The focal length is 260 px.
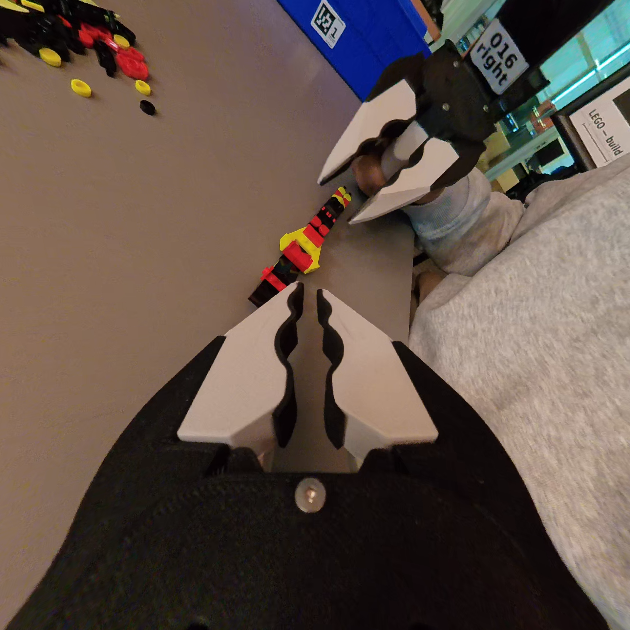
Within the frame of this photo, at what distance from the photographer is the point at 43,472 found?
86 mm

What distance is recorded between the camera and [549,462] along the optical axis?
16.5 centimetres

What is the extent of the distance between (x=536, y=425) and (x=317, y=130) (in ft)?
1.102

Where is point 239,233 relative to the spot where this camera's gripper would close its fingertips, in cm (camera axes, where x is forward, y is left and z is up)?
(2.1, 5.0, 3.9)

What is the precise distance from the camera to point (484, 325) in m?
0.228

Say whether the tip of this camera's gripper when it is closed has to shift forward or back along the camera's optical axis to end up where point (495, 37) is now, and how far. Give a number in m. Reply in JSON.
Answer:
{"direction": "forward", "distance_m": 0.027}

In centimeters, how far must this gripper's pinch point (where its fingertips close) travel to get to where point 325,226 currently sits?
8.2

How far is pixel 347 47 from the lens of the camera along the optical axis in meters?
0.375

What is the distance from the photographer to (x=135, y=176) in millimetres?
143

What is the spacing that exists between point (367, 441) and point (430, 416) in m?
0.018

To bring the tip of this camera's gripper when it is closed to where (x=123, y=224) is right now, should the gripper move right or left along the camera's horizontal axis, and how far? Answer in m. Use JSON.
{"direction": "left", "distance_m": 0.094}

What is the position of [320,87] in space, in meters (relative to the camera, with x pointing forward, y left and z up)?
(0.345, -0.007, 0.297)

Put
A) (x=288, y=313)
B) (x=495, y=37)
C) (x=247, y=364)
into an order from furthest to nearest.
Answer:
(x=495, y=37) → (x=288, y=313) → (x=247, y=364)

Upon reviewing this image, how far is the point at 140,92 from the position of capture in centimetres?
16.4

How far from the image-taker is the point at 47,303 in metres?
0.102

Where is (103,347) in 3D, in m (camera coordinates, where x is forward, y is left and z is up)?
(0.108, 0.086, -0.013)

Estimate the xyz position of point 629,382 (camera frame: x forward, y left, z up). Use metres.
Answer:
(0.172, -0.205, -0.044)

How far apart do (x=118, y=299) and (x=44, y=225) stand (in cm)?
4.0

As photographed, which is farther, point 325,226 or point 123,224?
point 325,226

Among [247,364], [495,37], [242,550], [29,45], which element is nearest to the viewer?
[242,550]

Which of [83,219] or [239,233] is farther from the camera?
[239,233]

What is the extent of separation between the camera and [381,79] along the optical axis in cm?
18.2

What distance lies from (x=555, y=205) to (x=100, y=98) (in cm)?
43.1

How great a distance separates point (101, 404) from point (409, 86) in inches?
10.43

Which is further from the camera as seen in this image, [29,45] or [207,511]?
[29,45]

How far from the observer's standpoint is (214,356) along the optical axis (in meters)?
0.088

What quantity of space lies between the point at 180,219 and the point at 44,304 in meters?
0.076
